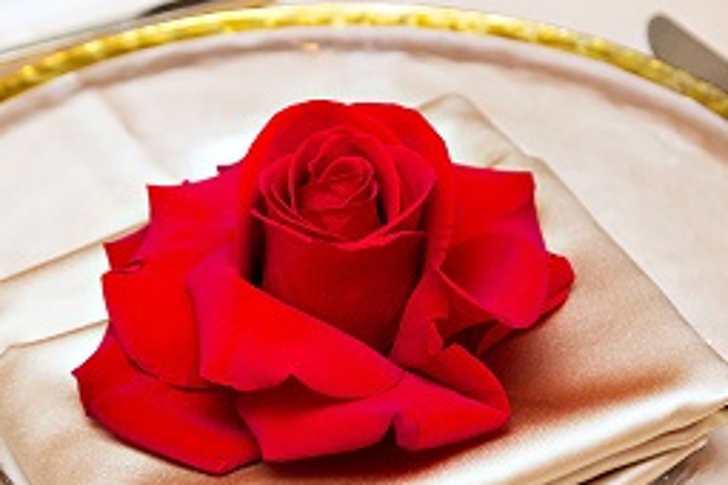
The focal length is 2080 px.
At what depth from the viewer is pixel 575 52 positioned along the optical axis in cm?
82

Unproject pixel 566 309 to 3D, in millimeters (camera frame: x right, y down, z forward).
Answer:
(67, 22, 687)

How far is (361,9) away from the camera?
838 mm

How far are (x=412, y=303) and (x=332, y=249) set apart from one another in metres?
0.03

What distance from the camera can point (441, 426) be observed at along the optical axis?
62 cm

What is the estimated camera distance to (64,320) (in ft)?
2.34

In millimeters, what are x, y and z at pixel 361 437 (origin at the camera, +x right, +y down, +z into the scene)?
(-1, 58, 619)

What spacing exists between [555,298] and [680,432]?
0.06 meters

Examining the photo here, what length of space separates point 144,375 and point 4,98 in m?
0.21

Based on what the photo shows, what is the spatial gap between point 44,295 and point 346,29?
0.19 m

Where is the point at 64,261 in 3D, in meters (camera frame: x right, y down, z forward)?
(-0.11, 0.01, 0.73)

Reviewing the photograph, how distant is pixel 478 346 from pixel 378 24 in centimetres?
22

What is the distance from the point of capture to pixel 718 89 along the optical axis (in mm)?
788

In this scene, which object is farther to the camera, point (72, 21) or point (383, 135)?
point (72, 21)

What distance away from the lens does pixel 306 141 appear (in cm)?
64

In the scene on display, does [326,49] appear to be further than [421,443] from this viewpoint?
Yes

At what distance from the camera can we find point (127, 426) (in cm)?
65

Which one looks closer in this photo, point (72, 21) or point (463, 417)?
point (463, 417)

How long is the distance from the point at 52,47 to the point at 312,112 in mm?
291

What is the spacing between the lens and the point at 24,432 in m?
0.67

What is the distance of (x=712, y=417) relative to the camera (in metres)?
0.65
